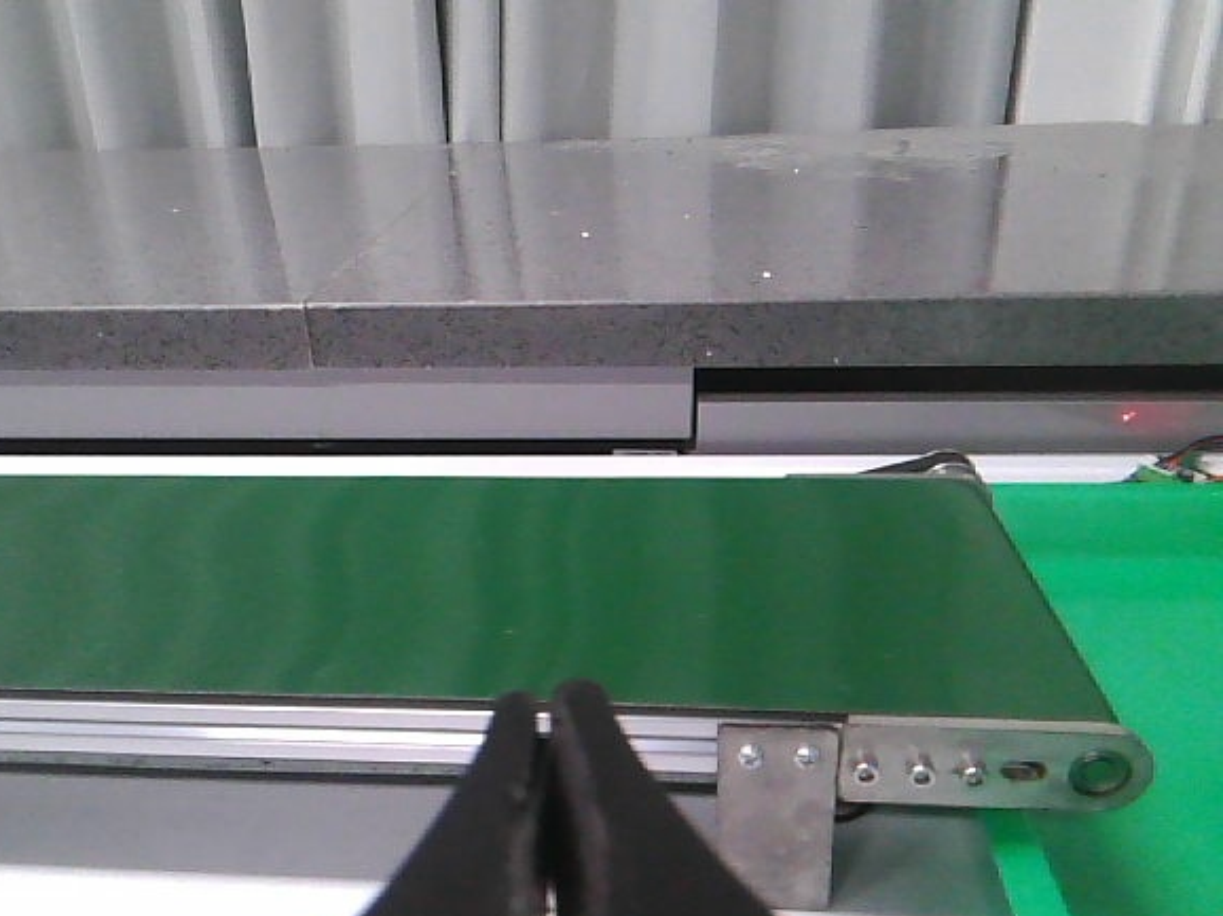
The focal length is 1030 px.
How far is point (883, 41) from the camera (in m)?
0.984
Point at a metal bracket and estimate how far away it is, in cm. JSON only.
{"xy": [779, 804], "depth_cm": 29.8}
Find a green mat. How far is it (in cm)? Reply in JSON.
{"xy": [1118, 614], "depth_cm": 43.5}
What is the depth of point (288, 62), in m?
1.031
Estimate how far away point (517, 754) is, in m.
0.097
